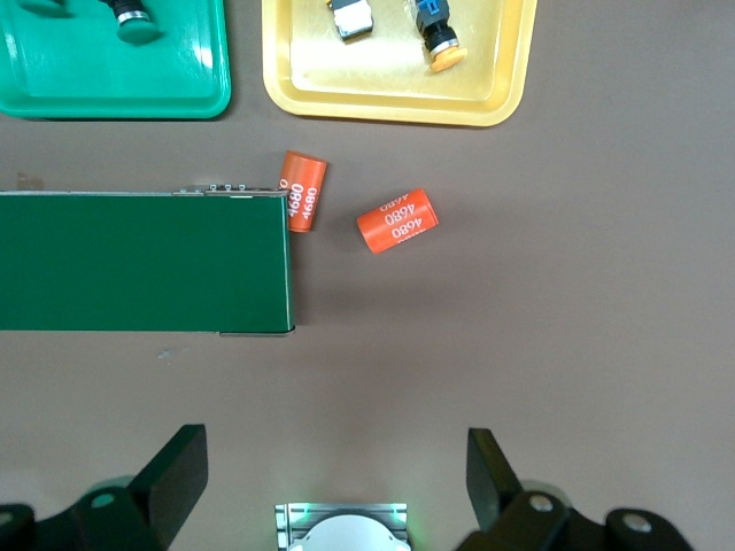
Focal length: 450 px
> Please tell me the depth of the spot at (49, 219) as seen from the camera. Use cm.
44.7 centimeters
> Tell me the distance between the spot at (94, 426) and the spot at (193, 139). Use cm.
42.5 centimeters
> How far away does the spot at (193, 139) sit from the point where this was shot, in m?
0.491 meters
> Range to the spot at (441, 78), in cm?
47.2 centimeters
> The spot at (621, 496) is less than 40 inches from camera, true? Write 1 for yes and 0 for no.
1
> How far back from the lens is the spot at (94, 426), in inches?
24.1 inches
